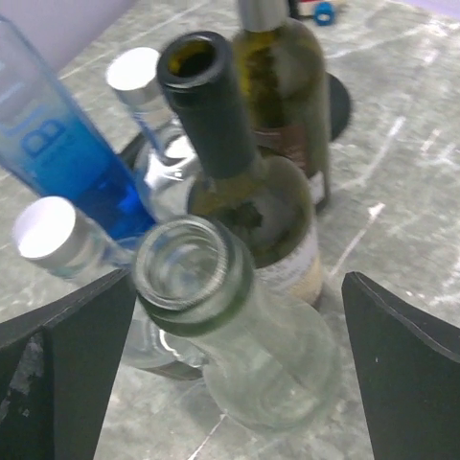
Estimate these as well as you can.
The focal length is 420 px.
<question>When the silver cap at (132, 67) is spotted after the dark green wine bottle at (276, 47) during a straight side-to-side glance across the photo, toward which side, left or right, is the glance moving?
A. right
B. left</question>
<answer>B</answer>
<question>If you covered the right half of this photo with your hand, would most of the silver cap at (132, 67) still be visible?
A. no
B. yes</question>
<answer>B</answer>
